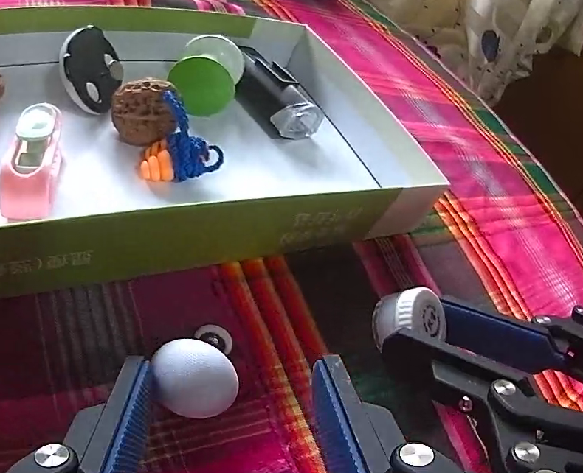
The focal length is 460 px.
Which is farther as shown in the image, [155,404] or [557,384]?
[557,384]

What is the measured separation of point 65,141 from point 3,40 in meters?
0.07

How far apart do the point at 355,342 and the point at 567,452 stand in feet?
0.30

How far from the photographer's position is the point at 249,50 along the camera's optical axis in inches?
9.77

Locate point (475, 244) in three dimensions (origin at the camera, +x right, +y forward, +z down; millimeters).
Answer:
(107, 248, 4)

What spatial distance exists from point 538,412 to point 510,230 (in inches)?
7.69

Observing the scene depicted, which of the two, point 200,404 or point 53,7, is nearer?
point 200,404

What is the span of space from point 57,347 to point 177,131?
104 millimetres

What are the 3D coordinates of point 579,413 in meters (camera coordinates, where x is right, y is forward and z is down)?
(0.084, 0.104, 0.049)

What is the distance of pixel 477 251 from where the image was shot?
0.24 meters

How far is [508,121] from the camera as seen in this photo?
100.9cm

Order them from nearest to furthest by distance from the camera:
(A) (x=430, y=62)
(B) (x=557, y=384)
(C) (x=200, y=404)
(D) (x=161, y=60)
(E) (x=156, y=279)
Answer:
(C) (x=200, y=404)
(E) (x=156, y=279)
(B) (x=557, y=384)
(D) (x=161, y=60)
(A) (x=430, y=62)

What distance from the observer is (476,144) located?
34.4 cm

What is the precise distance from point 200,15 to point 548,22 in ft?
3.04

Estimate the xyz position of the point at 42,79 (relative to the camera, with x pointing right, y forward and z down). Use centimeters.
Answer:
(-12.2, 19.3, -8.1)

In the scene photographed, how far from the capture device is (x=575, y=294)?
0.27m

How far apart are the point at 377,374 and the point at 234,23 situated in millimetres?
205

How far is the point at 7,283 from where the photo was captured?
11.5 cm

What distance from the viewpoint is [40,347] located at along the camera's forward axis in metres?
0.12

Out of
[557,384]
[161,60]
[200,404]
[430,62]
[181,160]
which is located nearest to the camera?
[200,404]

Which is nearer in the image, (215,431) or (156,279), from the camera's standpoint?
(215,431)

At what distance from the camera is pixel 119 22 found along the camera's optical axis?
0.21 metres

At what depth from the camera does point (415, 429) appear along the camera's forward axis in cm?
15.5
